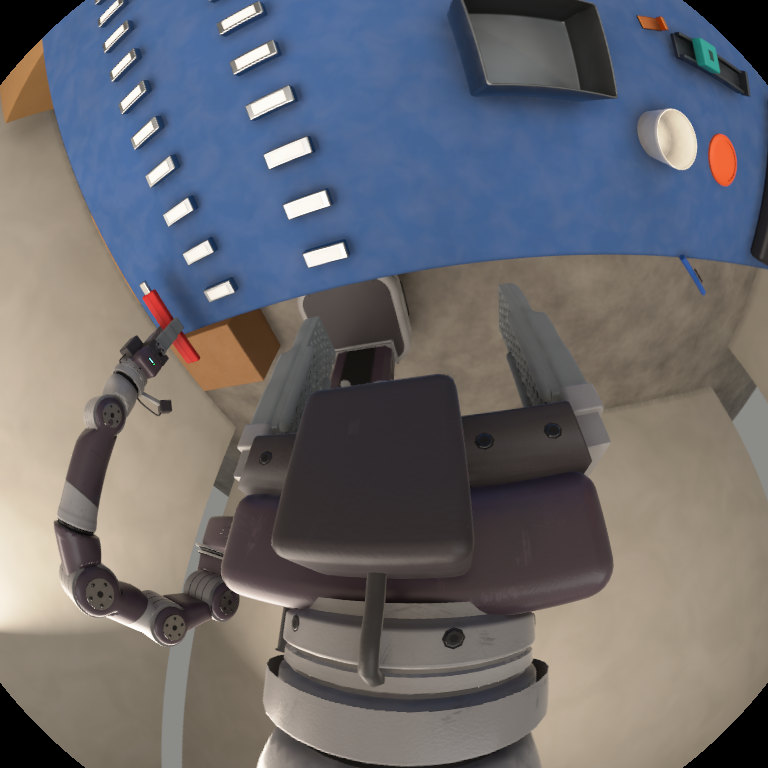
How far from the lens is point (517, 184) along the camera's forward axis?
319 mm

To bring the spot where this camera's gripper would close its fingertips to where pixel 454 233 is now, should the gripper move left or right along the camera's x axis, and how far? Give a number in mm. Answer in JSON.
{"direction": "right", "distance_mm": 90}

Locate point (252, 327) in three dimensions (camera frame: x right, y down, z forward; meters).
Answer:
(-0.629, -0.270, 1.289)

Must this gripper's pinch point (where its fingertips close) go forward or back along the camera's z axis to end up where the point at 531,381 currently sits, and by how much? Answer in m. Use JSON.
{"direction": "back", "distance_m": 0.050}

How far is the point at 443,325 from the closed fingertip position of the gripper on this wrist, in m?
1.29

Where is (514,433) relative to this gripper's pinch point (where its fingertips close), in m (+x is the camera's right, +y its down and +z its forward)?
(0.017, 0.046, -0.088)

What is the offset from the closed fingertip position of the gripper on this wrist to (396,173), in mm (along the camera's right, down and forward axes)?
(3, -254, 177)

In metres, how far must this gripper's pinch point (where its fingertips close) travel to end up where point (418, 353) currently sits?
1.39

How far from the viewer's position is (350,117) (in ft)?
0.89

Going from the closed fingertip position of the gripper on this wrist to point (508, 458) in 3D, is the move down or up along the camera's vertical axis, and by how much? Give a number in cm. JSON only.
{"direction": "down", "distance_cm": 5.1}

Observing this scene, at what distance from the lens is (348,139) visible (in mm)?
296

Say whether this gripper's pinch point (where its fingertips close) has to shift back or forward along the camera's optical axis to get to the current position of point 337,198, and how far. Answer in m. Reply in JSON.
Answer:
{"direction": "forward", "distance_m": 0.207}

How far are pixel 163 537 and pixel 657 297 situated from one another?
3204 mm

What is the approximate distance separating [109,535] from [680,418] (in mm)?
3813

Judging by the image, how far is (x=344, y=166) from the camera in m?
0.33

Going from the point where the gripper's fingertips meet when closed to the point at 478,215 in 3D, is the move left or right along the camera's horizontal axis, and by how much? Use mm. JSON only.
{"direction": "right", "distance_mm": 123}

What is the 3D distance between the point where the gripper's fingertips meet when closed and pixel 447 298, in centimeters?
121.1

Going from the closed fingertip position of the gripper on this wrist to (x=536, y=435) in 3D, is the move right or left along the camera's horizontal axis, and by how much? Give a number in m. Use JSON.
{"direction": "right", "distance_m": 0.022}

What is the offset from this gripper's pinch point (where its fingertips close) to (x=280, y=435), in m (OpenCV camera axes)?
(-0.046, 0.050, -0.069)

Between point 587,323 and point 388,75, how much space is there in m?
1.50
